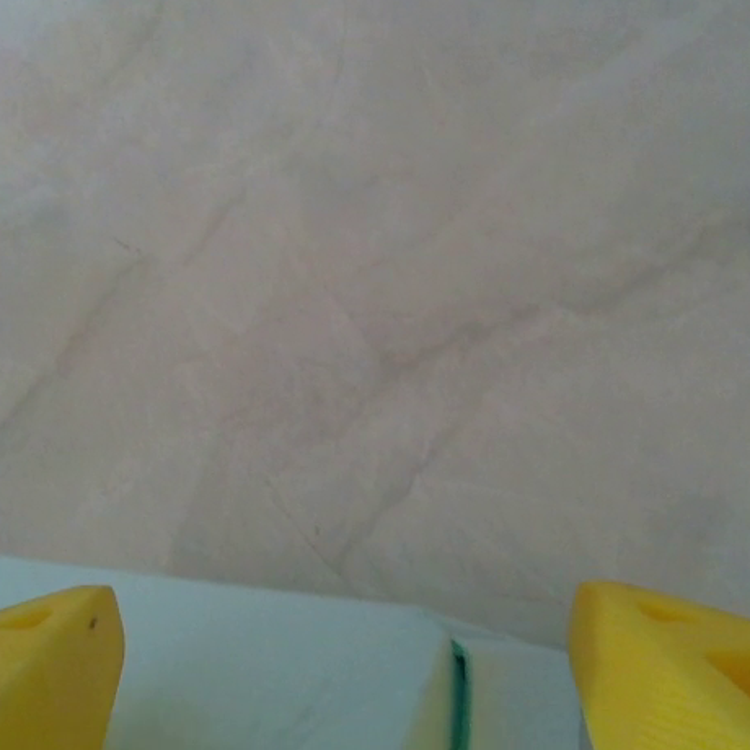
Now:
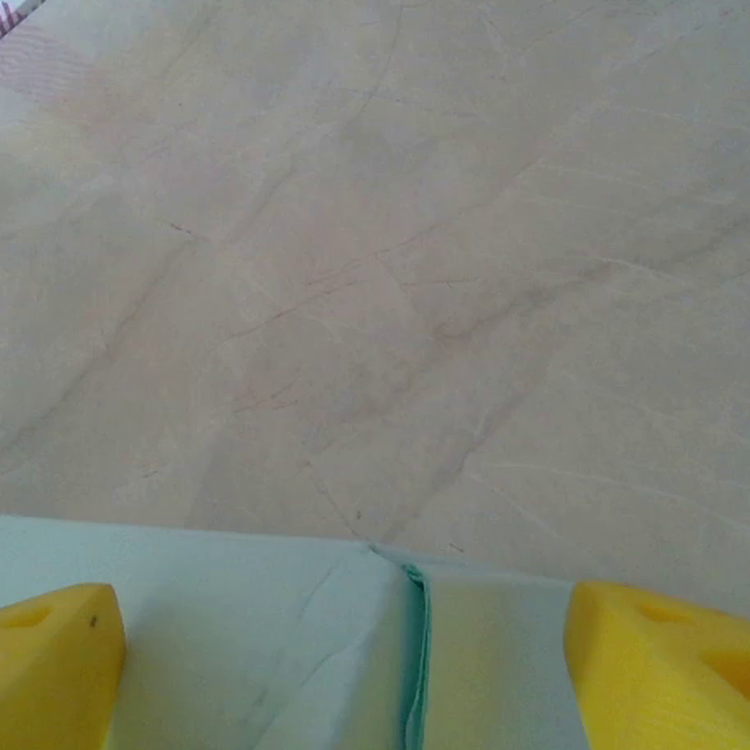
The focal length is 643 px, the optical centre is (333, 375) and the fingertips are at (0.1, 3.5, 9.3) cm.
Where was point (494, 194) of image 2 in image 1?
[434, 234]
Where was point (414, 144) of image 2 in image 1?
[359, 179]
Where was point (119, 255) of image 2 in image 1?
[65, 270]
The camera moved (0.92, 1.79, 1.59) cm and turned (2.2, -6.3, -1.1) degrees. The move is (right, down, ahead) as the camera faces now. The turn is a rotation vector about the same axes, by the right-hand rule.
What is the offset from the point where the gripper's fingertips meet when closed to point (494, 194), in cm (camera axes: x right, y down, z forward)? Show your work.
Match in image 1: (434, 234)
Lens distortion: small
Corrected for the turn = (434, 234) rotated by (-2.2, 6.3, 1.1) degrees = (509, 259)
Disparity in y = 259 − 194 = 65 px
Pixels from centre = 259 − 375 = -116 px
Depth = (focal length × move down − pixels from centre × move ahead) / disparity = (643 × 1.79 − (-116) × 1.59) / 65 = (1150.97 − (-184.44)) / 65 = 1335.41 / 65 = 20.5 cm
Right of the camera = (x − centre x) × depth / focal length = (494 − 333) × 20.5 / 643 = 5.1 cm
Down from the camera = (y − centre y) × depth / focal length = (194 − 375) × 20.5 / 643 = -5.8 cm
Offset = (right, down, depth) − fingertips = (5.1, -5.8, 20.5) − (0.1, 3.5, 9.3) = (5.0, -9.3, 11.2) cm
Between the fingers? no
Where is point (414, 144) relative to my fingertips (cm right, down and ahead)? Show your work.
Match in image 1: (359, 179)
Lens distortion: small
Corrected for the turn = (359, 179) rotated by (-2.2, 6.3, 1.1) degrees = (433, 205)
Disparity in y = 205 − 144 = 61 px
Pixels from centre = 205 − 375 = -170 px
Depth = (focal length × move down − pixels from centre × move ahead) / disparity = (643 × 1.79 − (-170) × 1.59) / 61 = (1150.97 − (-270.3)) / 61 = 1421.27 / 61 = 23.3 cm
Right of the camera = (x − centre x) × depth / focal length = (414 − 333) × 23.3 / 643 = 2.9 cm
Down from the camera = (y − centre y) × depth / focal length = (144 − 375) × 23.3 / 643 = -8.4 cm
Offset = (right, down, depth) − fingertips = (2.9, -8.4, 23.3) − (0.1, 3.5, 9.3) = (2.8, -11.9, 14.0) cm
Between the fingers? no
